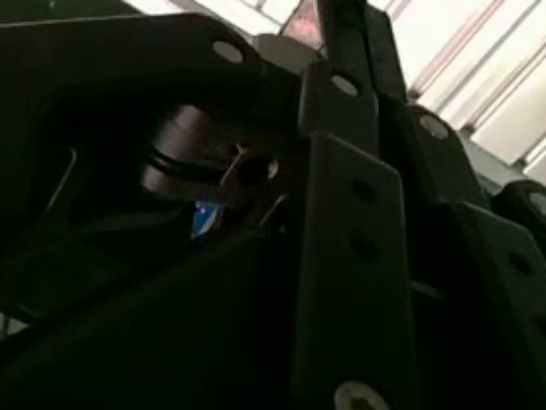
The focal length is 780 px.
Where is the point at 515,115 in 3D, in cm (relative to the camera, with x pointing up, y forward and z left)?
(5.0, 43.4, -13.6)

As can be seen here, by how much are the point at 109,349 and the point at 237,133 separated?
0.155ft

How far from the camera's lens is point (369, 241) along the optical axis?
90 mm

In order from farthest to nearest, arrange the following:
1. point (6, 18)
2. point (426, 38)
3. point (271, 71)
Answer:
point (6, 18) → point (426, 38) → point (271, 71)

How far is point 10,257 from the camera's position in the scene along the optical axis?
7.8 centimetres

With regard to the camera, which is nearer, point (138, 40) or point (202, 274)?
point (202, 274)

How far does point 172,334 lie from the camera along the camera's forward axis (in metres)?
0.075

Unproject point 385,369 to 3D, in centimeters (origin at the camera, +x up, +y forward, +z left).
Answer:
(-1.5, 7.5, -1.1)

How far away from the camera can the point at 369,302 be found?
8.2 centimetres

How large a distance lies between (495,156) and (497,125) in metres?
0.021

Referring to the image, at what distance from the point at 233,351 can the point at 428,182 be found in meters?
0.050

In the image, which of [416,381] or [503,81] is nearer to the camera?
[416,381]

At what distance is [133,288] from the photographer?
0.256ft

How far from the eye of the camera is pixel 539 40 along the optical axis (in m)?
0.405

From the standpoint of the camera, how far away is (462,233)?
0.102 metres

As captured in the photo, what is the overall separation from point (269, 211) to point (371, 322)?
1.02 inches

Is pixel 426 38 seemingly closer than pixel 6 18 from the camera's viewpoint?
Yes

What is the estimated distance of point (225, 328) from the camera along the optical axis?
0.258ft

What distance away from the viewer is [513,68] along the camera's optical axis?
16.40 inches

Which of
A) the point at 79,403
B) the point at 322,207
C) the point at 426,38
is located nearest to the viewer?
the point at 79,403

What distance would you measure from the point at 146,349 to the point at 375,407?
21 millimetres

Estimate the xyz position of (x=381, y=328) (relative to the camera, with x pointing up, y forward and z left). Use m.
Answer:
(-0.012, 0.080, -0.011)

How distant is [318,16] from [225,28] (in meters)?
0.031
